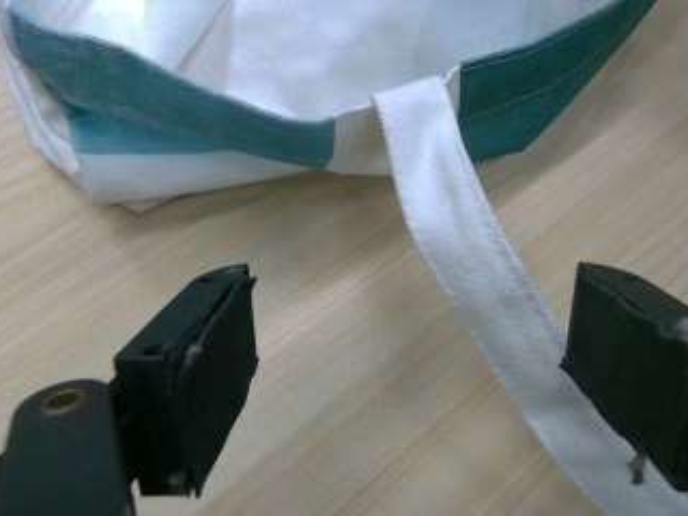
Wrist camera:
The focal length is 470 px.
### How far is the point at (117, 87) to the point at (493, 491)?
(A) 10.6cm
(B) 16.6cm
B

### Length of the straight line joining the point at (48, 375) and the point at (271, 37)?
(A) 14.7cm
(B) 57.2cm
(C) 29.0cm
A

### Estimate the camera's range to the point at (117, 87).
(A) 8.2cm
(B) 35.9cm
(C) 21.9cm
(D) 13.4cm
D

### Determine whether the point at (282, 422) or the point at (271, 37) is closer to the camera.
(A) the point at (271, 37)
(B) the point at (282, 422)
B

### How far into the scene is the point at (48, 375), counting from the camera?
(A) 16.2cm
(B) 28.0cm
A

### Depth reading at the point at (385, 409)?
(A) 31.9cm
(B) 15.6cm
B

